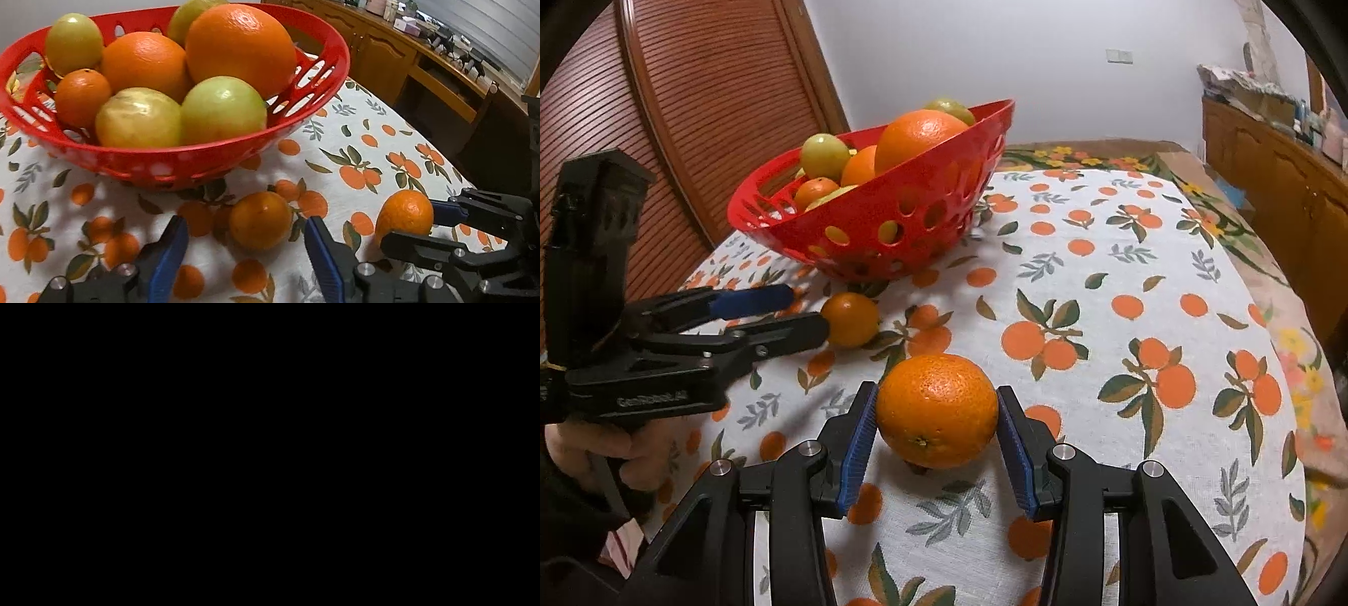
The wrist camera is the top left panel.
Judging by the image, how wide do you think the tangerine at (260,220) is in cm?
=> 3.8
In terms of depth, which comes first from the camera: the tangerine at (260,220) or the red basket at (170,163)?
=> red basket
